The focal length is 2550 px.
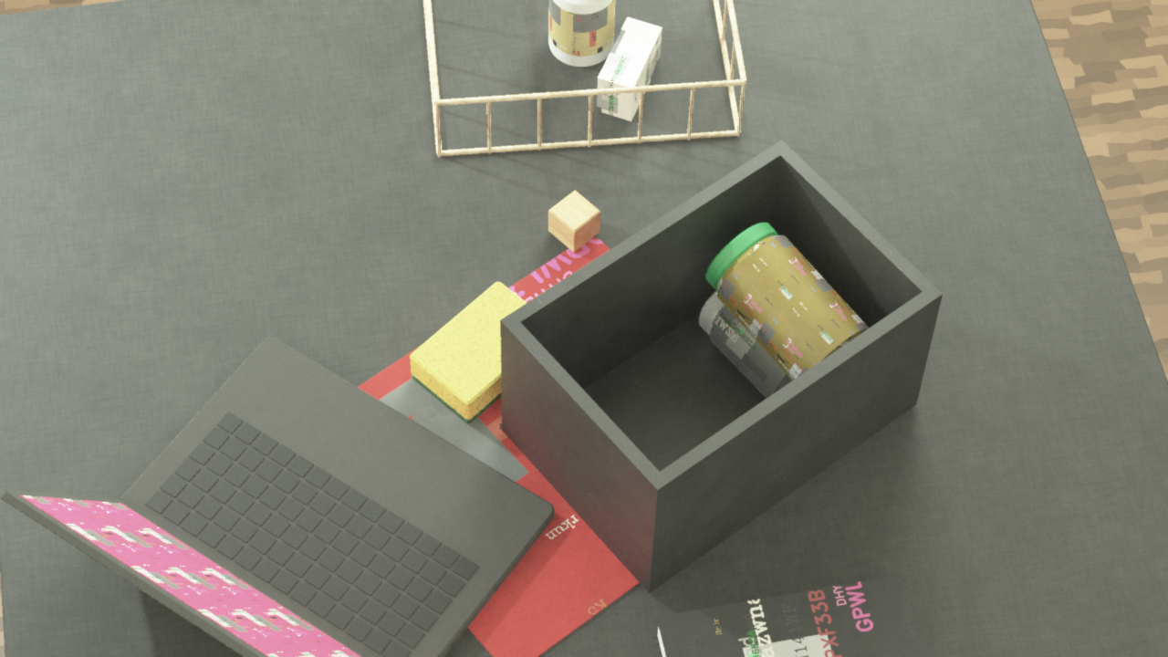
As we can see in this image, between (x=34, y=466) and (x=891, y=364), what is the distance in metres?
0.73

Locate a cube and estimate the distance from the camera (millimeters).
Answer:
(574, 221), 2272 millimeters

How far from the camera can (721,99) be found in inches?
94.41

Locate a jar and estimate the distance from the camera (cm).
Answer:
(782, 299), 209.5 cm

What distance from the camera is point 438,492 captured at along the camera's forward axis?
7.019 feet

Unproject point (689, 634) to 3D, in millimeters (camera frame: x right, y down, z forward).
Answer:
(85, 247, 2050)

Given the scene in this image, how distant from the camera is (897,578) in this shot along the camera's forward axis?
208.2 centimetres

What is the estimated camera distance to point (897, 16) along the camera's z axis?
2.46m

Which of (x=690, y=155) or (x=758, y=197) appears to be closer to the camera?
(x=758, y=197)

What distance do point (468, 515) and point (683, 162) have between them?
1.403 ft

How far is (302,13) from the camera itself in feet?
8.03

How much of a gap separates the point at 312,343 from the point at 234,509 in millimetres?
185

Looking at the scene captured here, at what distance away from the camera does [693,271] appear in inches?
86.28

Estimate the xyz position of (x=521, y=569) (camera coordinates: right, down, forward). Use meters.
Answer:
(-0.052, 0.200, 2.113)

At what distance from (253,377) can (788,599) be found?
1.652ft

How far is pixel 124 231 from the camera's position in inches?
90.57

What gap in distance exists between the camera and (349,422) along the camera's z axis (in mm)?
2176

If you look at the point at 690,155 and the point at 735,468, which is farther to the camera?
the point at 690,155

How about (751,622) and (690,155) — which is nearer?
(751,622)
